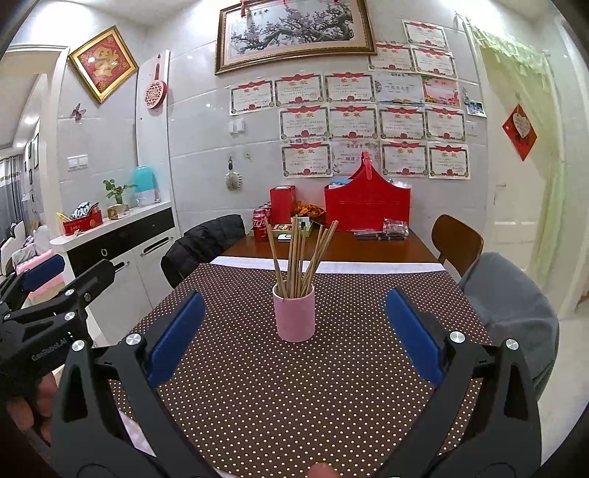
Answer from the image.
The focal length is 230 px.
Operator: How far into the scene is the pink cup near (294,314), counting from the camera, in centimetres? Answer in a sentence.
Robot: From where the picture was taken, the pink cup near (294,314) is about 39.9 cm away.
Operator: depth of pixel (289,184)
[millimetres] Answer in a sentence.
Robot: The estimated depth of pixel (289,184) from the camera is 1258 mm.
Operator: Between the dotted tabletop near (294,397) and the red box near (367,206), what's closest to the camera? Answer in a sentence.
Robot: Of the dotted tabletop near (294,397) and the red box near (367,206), nearest the camera position is the dotted tabletop.
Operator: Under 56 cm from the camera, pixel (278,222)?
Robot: no
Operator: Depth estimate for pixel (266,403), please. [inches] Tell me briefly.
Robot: The depth of pixel (266,403) is 10.9 in.
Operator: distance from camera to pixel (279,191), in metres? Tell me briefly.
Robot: In camera coordinates, pixel (279,191) has a depth of 1.139 m.
